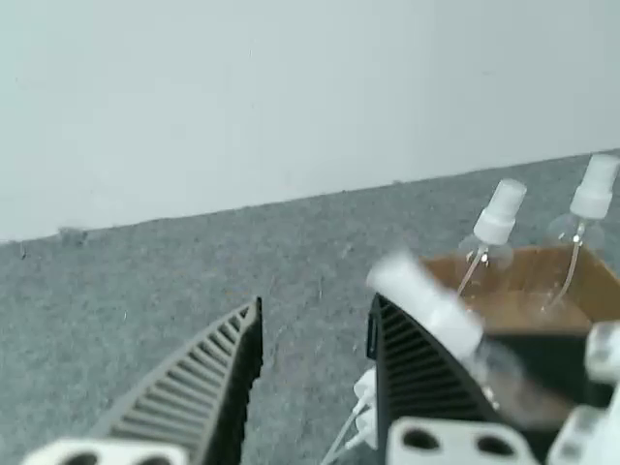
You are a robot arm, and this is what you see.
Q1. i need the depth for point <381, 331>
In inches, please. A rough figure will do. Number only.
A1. 4

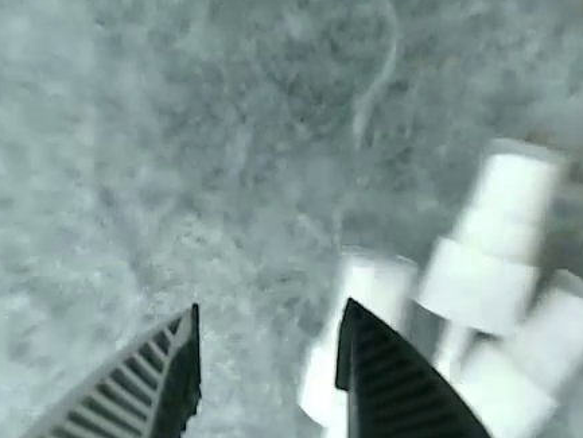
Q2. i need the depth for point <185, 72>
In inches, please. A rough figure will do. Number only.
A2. 6

